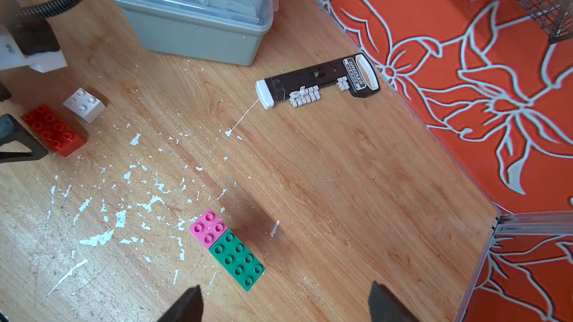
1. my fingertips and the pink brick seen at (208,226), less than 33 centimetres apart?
Yes.
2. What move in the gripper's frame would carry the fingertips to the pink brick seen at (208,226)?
Left by 9.2 centimetres / down by 8.2 centimetres / forward by 14.2 centimetres.
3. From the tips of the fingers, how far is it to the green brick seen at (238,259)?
18.1 centimetres.
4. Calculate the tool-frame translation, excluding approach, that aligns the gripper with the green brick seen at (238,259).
Left by 5.8 centimetres / down by 11.5 centimetres.
